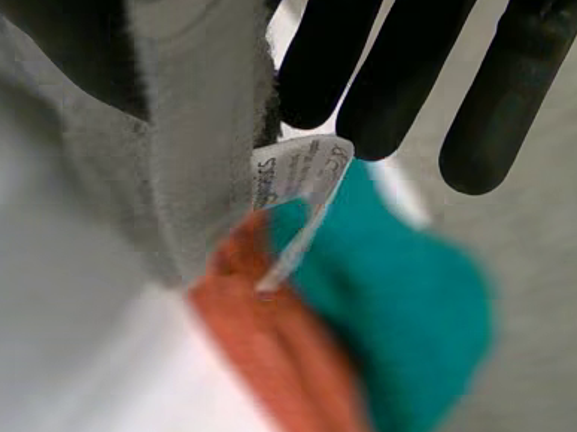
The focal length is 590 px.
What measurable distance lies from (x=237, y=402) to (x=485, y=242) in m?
0.50

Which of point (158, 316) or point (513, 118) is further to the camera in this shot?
point (158, 316)

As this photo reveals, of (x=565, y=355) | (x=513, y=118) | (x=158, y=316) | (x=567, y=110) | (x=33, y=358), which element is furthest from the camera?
(x=565, y=355)

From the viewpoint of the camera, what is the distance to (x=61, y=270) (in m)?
0.30

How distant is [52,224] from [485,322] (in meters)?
0.27

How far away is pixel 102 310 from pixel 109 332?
0.01 metres

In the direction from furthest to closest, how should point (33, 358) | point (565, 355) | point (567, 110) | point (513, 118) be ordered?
point (565, 355) → point (567, 110) → point (33, 358) → point (513, 118)

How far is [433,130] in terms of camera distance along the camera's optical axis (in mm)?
706

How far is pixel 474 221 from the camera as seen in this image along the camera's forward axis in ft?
2.44

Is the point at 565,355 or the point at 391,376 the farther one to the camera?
the point at 565,355

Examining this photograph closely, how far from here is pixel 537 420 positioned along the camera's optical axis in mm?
853

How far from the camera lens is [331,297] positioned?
33.5 centimetres

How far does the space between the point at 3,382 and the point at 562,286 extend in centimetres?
67.3

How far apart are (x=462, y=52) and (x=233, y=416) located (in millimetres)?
486

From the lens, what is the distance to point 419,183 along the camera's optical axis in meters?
0.73

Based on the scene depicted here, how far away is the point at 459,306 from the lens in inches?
14.40

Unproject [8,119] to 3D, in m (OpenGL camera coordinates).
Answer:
(-0.150, 0.052, -0.312)

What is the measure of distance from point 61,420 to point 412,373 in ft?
0.59

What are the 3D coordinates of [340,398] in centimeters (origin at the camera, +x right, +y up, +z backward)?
(3.1, -10.8, -35.7)

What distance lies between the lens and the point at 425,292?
34.3cm

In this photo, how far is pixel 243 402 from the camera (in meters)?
0.35

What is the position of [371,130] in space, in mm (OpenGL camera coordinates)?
(19, 19, -131)

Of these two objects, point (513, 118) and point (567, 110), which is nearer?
point (513, 118)
